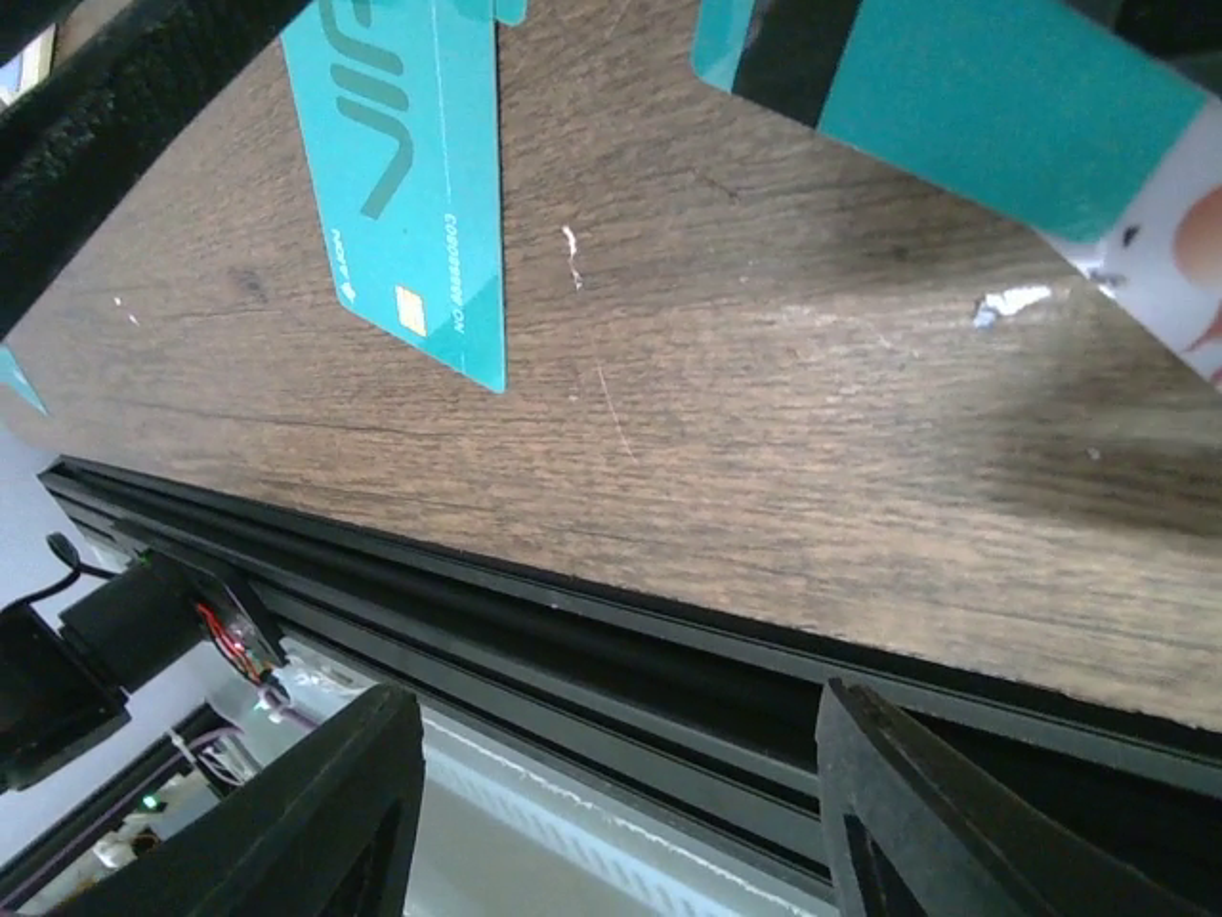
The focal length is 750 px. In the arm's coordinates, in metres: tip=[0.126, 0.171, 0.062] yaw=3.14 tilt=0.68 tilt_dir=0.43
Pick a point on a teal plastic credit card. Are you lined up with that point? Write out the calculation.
Teal plastic credit card: at (392, 77)
Where the gripper would land if it went straight down: (806, 495)
Offset right in the picture ≈ -0.086 m
Offset up in the picture ≈ 0.055 m
Picture right, in the arm's axes = (cos(yaw), sin(yaw)) = (cos(3.14), sin(3.14)) = (-1.000, 0.002)
Picture up, in the arm's axes = (-sin(yaw), cos(yaw)) = (-0.002, -1.000)
Move = offset right × picture right + offset up × picture up = -0.086 × (-1.000, 0.002) + 0.055 × (-0.002, -1.000) = (0.086, -0.055) m
Goal = tip + move = (0.126, 0.171) + (0.086, -0.055) = (0.212, 0.116) m
Distance to move = √(0.086² + (-0.055)²) = 0.102 m
Lined up (within 0.02 m)? 0.102 ≥ 0.02, so no
